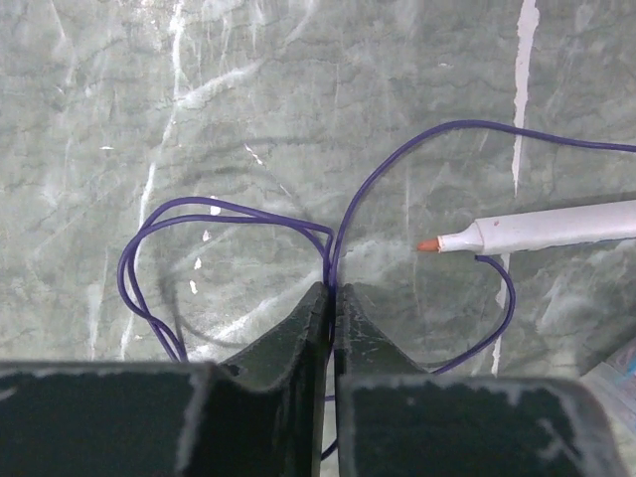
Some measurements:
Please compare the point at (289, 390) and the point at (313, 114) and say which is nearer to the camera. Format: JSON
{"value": "point at (289, 390)"}

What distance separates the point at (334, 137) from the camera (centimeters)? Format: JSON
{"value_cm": 14.0}

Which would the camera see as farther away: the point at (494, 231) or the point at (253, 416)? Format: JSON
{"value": "point at (494, 231)"}

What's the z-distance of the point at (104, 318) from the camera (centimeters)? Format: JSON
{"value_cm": 16.3}

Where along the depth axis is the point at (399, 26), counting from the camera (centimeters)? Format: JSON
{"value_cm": 13.0}

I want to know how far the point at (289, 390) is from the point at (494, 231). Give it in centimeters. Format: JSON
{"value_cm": 9.7}

